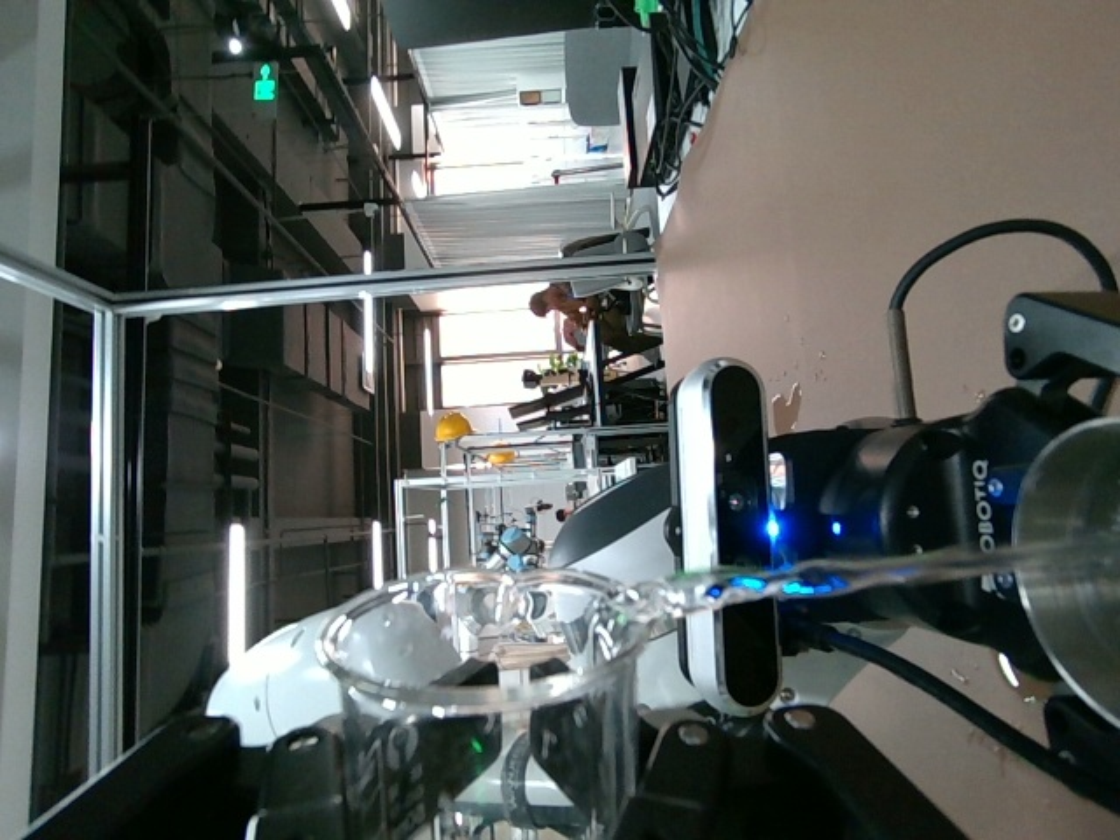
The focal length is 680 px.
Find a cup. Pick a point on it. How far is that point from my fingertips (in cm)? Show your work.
Where the fingertips would meet: pixel (519, 669), depth ≈ 16.4 cm
Cup: pixel (448, 655), depth ≈ 14.1 cm
Ahead = object depth − fingertip depth = 14.1 − 16.4 = -2.3 cm
Right of the fingertips ≈ -1.3 cm
Down from the fingertips ≈ -1.1 cm
Straight-line distance = √(ahead² + right² + down²) = √((-2.3)² + (-1.3)² + (-1.1)²) = 2.9 cm
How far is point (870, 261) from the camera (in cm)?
49.6
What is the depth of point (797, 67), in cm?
60.6
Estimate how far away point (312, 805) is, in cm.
9.1
